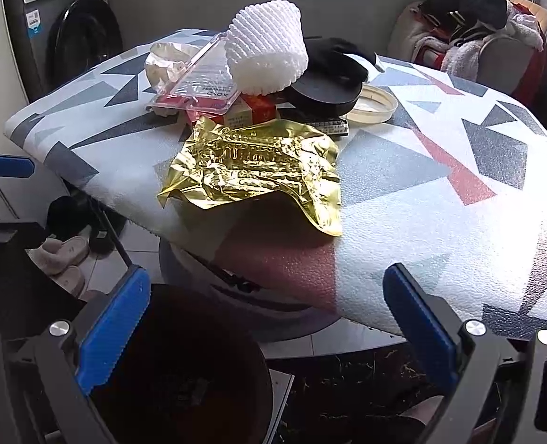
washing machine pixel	(74,36)
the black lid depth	26.6 centimetres
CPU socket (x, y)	Not in the image
